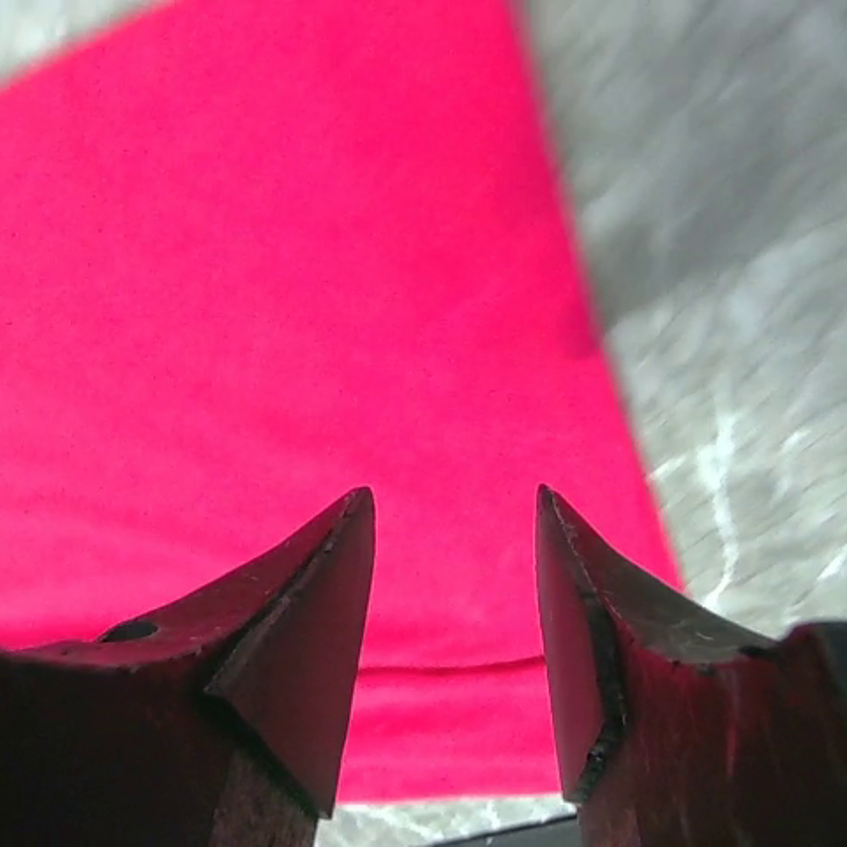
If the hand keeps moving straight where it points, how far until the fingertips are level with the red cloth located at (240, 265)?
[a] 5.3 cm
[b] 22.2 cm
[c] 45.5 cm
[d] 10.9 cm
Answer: [a]
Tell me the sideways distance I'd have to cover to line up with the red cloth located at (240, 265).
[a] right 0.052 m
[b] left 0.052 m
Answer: [b]
